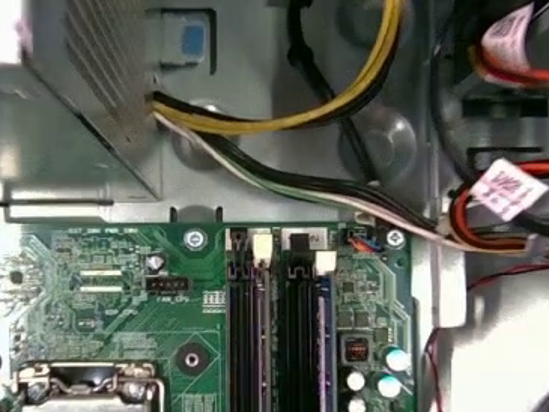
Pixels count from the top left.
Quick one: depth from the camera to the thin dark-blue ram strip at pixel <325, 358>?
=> The camera is separated from the thin dark-blue ram strip at pixel <325, 358> by 7.8 in.
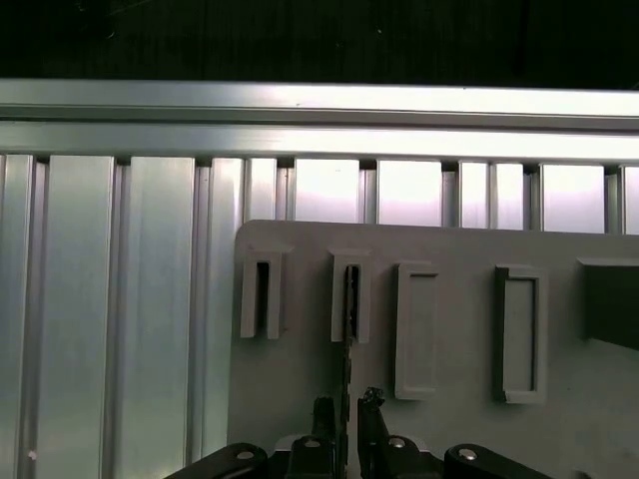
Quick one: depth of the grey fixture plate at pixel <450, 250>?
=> The camera is separated from the grey fixture plate at pixel <450, 250> by 7.1 in.
